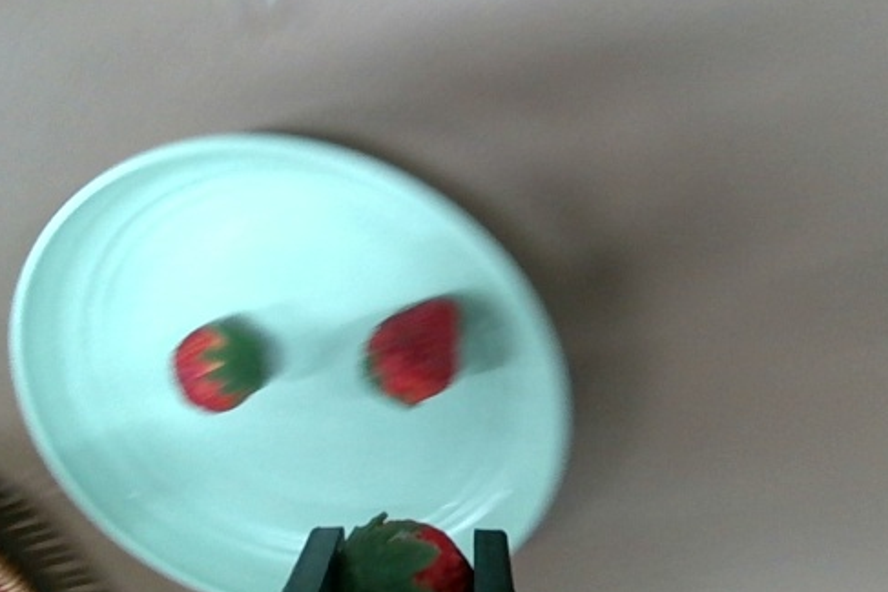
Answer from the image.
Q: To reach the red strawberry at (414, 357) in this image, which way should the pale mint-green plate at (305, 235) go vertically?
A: Down
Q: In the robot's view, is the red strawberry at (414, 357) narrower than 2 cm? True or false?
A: False
